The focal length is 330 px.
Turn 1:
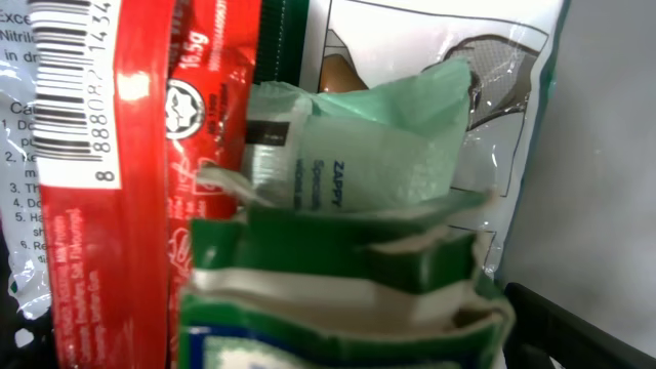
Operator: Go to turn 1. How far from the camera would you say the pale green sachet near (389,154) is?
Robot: 58 mm
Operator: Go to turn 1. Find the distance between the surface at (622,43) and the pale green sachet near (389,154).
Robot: 74 mm
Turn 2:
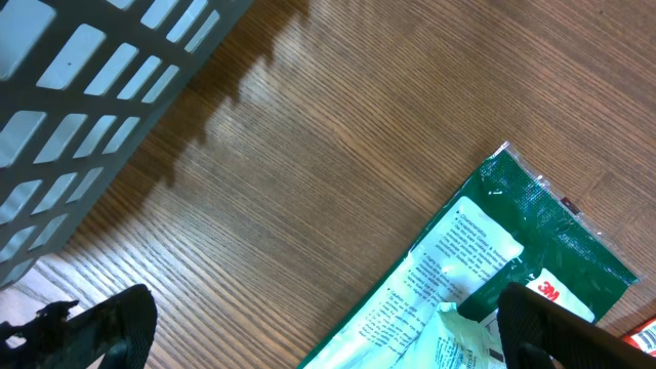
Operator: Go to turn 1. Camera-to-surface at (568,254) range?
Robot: 93 mm
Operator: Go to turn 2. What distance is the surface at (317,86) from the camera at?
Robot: 230 mm
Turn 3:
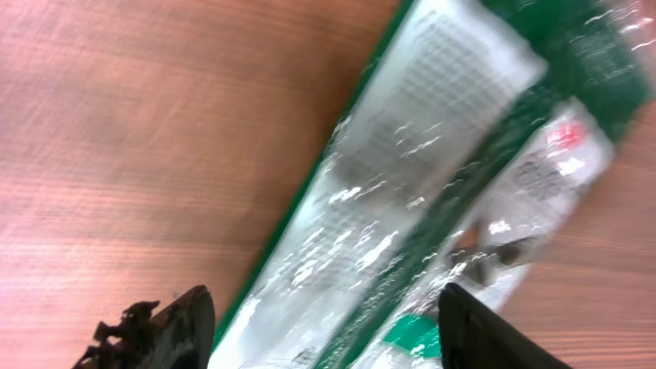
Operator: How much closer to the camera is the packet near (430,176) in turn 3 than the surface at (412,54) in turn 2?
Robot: 86 mm
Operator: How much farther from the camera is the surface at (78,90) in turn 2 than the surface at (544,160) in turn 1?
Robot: 40 mm
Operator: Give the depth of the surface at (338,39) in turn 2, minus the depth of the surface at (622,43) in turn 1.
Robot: 145 mm
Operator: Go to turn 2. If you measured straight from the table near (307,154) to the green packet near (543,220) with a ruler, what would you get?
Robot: 167 mm
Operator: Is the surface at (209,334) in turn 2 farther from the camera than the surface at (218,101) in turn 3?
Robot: yes
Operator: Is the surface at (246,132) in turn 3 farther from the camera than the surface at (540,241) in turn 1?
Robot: yes
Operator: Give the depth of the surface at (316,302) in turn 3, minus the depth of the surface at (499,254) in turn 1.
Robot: 62 mm
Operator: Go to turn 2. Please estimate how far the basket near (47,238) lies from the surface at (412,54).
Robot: 264 mm
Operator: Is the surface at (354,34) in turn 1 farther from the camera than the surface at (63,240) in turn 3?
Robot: no
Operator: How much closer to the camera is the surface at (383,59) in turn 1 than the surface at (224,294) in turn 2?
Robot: 174 mm
